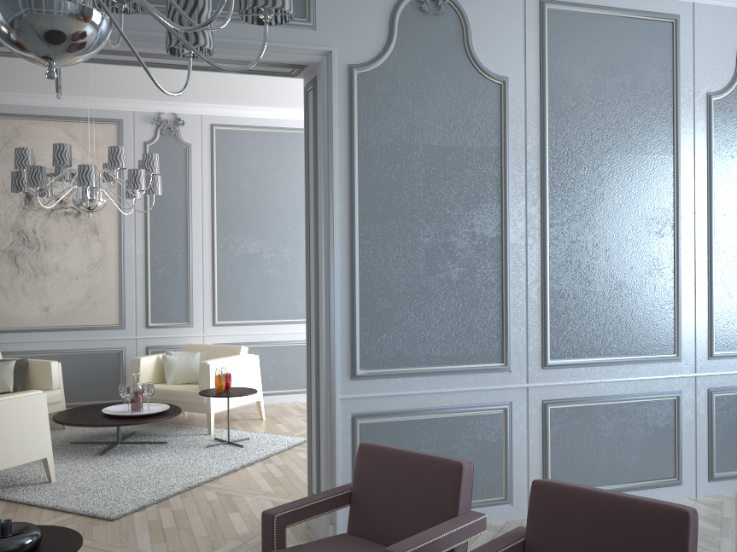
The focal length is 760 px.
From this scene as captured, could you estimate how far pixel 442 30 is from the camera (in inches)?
142

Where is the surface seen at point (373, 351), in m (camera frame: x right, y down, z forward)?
(0.02, 0.35, 3.50)

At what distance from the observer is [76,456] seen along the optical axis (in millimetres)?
5011

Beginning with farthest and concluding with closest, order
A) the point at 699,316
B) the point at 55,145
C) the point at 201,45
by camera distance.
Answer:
1. the point at 55,145
2. the point at 699,316
3. the point at 201,45

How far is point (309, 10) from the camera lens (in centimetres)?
338

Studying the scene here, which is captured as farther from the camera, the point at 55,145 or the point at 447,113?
the point at 55,145

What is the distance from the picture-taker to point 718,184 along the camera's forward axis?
416 cm

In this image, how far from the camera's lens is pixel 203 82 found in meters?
5.98

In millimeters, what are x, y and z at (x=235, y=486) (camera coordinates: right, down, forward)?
(-767, 1214, 4343)

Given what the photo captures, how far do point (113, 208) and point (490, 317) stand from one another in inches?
161

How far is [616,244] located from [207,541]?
2.50m

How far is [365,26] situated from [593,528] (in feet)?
7.87

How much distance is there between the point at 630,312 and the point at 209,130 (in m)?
4.29

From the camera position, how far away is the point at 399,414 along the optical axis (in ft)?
11.6

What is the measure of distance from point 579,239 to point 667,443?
47.4 inches

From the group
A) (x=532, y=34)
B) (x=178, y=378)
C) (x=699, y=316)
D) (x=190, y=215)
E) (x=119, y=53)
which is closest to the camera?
(x=119, y=53)

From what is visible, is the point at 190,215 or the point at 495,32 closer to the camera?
the point at 495,32

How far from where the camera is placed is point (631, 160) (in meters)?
3.97

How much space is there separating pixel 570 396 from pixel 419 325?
2.98ft

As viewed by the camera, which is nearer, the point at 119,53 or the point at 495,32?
the point at 119,53

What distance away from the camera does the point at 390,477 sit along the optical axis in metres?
2.57

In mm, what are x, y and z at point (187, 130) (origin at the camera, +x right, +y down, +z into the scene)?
(-1630, -1315, 6778)

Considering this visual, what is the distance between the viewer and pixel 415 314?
3573 mm
